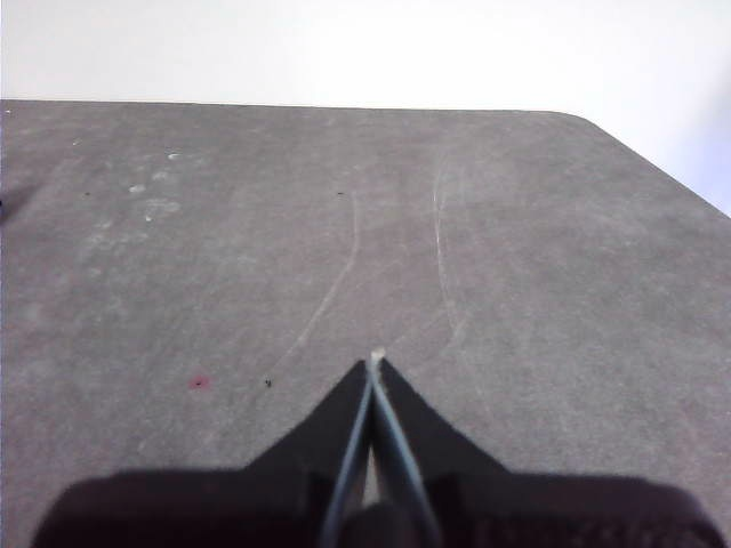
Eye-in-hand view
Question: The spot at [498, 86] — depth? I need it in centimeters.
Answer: ~73.1 centimeters

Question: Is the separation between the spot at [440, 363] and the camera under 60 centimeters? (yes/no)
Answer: yes

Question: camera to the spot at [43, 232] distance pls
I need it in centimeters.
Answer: ~40.4 centimeters

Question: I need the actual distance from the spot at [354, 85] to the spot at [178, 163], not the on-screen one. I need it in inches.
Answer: ~11.3 inches

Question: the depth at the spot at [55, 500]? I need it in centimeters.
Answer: ~22.3 centimeters

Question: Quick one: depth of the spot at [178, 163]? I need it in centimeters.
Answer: ~53.1 centimeters

